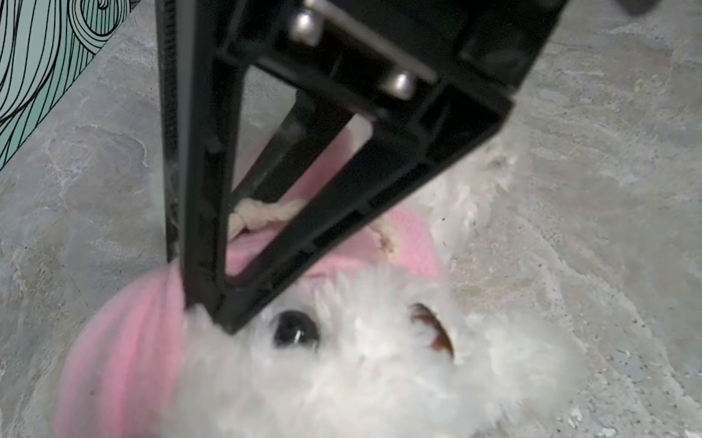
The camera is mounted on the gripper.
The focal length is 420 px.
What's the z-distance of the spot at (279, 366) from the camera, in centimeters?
The depth is 9.0cm.

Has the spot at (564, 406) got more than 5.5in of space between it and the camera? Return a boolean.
True

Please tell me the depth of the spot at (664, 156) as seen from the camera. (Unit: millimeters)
It's about 321mm away.

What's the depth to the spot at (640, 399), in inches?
I'd say 9.2in.

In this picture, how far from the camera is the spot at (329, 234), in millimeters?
Its depth is about 101mm.

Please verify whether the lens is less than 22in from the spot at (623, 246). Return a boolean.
True

